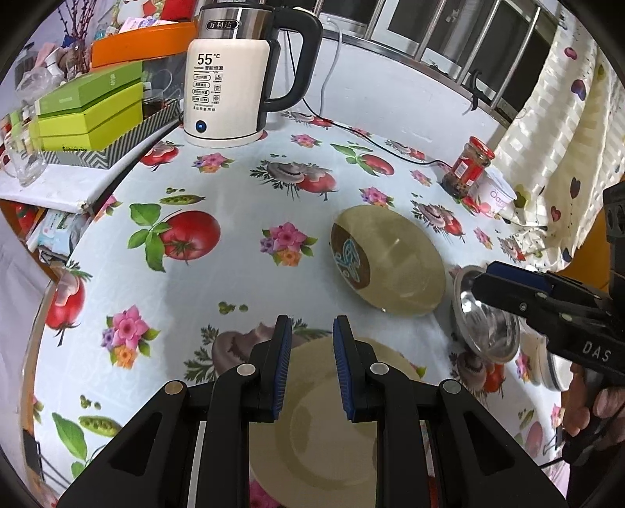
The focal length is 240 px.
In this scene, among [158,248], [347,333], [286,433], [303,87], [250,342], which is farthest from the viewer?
[303,87]

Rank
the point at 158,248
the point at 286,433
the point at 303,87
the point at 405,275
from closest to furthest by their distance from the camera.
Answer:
the point at 286,433
the point at 158,248
the point at 405,275
the point at 303,87

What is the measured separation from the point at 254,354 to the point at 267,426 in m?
0.090

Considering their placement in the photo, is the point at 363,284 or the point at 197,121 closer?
the point at 363,284

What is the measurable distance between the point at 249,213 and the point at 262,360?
0.205m

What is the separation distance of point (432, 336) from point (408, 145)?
596 millimetres

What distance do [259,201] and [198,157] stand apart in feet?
0.451

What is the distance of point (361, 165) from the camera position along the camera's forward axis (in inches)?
15.59

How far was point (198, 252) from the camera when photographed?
0.218 m

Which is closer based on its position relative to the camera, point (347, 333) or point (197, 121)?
point (347, 333)

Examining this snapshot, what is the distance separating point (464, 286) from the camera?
0.249 m

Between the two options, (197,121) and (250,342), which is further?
(197,121)

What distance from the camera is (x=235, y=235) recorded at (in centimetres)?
24.0

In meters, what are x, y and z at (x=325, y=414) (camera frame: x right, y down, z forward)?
(0.011, 0.113, 0.154)

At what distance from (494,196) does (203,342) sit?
1.925 ft

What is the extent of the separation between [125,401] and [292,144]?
423 millimetres

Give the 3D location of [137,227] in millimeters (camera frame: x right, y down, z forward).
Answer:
(-191, -39, 213)

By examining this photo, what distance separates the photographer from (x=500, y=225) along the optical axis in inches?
17.75

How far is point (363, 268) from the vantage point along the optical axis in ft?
0.796

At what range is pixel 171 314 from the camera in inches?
6.98

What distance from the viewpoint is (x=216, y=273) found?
0.691ft

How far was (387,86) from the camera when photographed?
485 mm

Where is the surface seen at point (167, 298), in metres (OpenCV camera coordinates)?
(-0.127, 0.032, 0.184)
